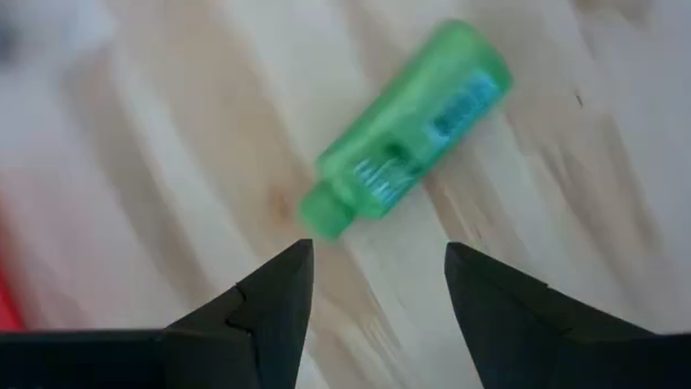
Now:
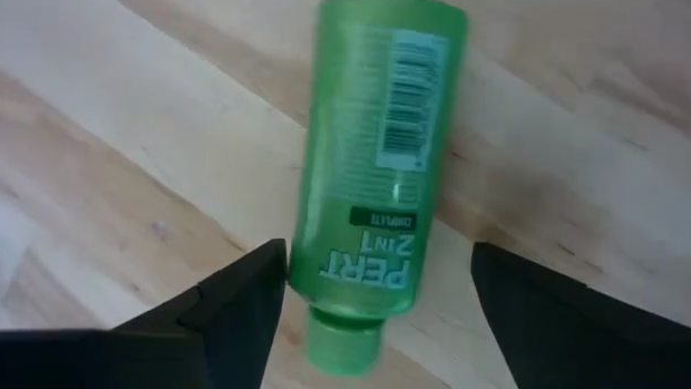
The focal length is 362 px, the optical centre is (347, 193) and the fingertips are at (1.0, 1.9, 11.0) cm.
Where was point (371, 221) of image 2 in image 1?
[401, 156]
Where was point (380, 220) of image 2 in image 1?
[405, 159]
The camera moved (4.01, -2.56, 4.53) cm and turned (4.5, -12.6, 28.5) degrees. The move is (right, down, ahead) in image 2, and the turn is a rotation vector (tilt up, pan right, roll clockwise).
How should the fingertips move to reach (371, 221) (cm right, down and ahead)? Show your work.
Match in image 1: (401, 156)
Lens distortion: small
Corrected for the turn = (401, 156) rotated by (-4.5, 12.6, -28.5) degrees = (463, 140)
Disparity in x = 463 - 371 = 92 px
Pixels from centre = 463 - 347 = 116 px
Depth = (focal length × move right - pixels from centre × move ahead) / disparity = (362 × 4.01 - 116 × 4.53) / 92 = (1451.62 - 525.48) / 92 = 926.14 / 92 = 10.1 cm
Right of the camera = (x - centre x) × depth / focal length = (371 - 347) × 10.1 / 362 = 0.7 cm
Down from the camera = (y - centre y) × depth / focal length = (221 - 193) × 10.1 / 362 = 0.8 cm
From the fingertips = (right, down, depth) - fingertips = (0.7, 0.8, 10.1) - (1.0, 1.9, 11.0) = (-0.3, -1.1, -0.9) cm
Would closing now pinch that exact spot? maybe
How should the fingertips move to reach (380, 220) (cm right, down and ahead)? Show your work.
Match in image 1: (405, 159)
Lens distortion: small
Corrected for the turn = (405, 159) rotated by (-4.5, 12.6, -28.5) degrees = (469, 141)
Disparity in x = 469 - 380 = 89 px
Pixels from centre = 469 - 347 = 122 px
Depth = (focal length × move right - pixels from centre × move ahead) / disparity = (362 × 4.01 - 122 × 4.53) / 89 = (1451.62 - 552.66) / 89 = 898.96 / 89 = 10.1 cm
Right of the camera = (x - centre x) × depth / focal length = (380 - 347) × 10.1 / 362 = 0.9 cm
Down from the camera = (y - centre y) × depth / focal length = (220 - 193) × 10.1 / 362 = 0.8 cm
From the fingertips = (right, down, depth) - fingertips = (0.9, 0.8, 10.1) - (1.0, 1.9, 11.0) = (-0.1, -1.1, -0.9) cm
Would closing now pinch that exact spot? maybe
